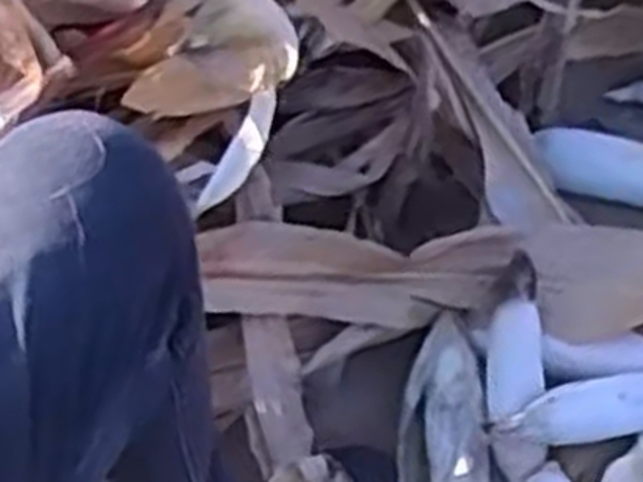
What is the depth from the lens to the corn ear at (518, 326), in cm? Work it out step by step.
Opposite edges: (516, 252), (516, 416)
Physical size across the line of sight ≈ 14.2 cm
Size in pixels = 416 − 252 = 164 px
Focal length ≈ 1190 px
Distance from the camera = focal length × physical size ÷ size in pixels = 1190 × 14.2 ÷ 164 = 103.0 cm
